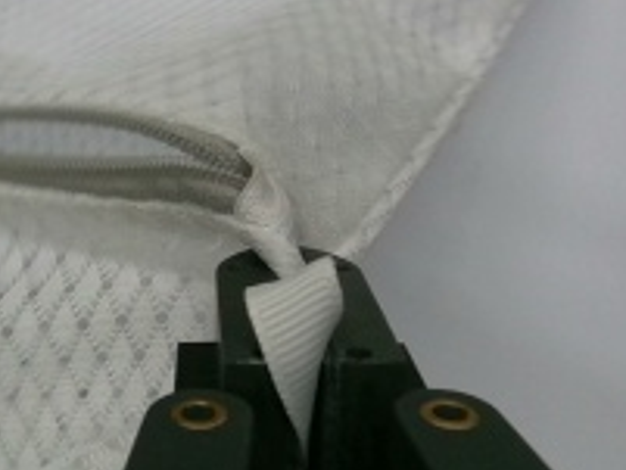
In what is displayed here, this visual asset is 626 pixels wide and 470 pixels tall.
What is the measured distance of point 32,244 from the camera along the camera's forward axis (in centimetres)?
14.5

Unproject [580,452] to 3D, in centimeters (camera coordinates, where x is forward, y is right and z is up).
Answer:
(18.3, 6.9, -5.7)

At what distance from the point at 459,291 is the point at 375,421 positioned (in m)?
0.129

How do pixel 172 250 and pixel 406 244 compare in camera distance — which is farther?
pixel 406 244

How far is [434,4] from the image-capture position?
0.251 metres

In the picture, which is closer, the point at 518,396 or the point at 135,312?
the point at 135,312

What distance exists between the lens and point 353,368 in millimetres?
77

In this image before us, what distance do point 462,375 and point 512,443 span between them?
12.5 centimetres

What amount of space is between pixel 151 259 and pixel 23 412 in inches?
1.72

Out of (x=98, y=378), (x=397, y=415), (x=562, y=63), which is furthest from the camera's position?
(x=562, y=63)

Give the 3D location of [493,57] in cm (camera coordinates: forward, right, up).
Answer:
(24.4, 6.0, 6.0)

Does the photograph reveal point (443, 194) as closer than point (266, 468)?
No

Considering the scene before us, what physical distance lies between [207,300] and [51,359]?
39 millimetres

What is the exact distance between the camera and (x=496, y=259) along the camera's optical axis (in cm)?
20.8

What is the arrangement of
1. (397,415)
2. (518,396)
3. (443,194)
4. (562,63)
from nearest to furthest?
(397,415), (518,396), (443,194), (562,63)

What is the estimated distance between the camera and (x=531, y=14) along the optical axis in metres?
0.262

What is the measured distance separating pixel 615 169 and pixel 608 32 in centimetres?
6.1

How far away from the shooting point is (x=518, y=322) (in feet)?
0.655

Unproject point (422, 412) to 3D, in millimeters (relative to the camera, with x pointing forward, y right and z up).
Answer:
(71, 11, -18)

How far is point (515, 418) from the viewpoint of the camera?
0.608ft

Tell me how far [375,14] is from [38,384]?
17.2cm

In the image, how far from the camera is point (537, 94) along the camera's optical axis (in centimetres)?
24.3

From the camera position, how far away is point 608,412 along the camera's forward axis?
190mm
